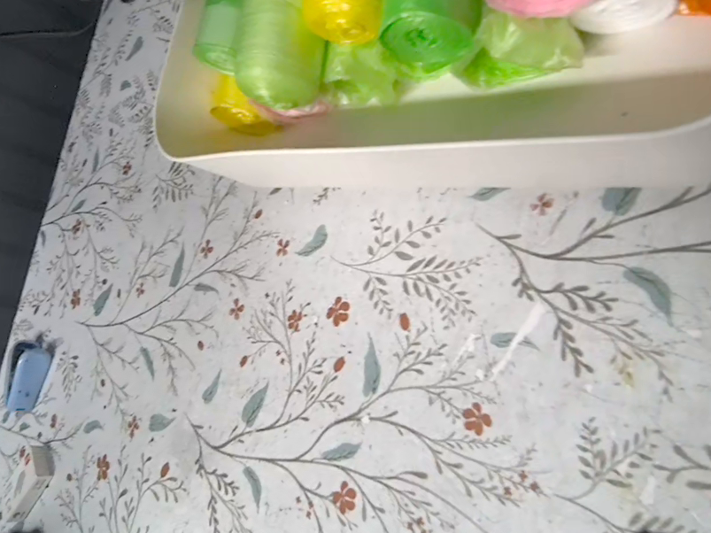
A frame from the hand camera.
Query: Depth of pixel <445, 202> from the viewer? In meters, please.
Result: 0.330 m.
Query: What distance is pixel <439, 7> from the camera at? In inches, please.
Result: 10.1 in.
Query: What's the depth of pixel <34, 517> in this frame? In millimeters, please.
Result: 527 mm.
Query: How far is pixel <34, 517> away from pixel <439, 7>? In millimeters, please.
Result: 519 mm.
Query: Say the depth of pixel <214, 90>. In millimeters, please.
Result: 411 mm.
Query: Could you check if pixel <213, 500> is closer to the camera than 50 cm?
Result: Yes.
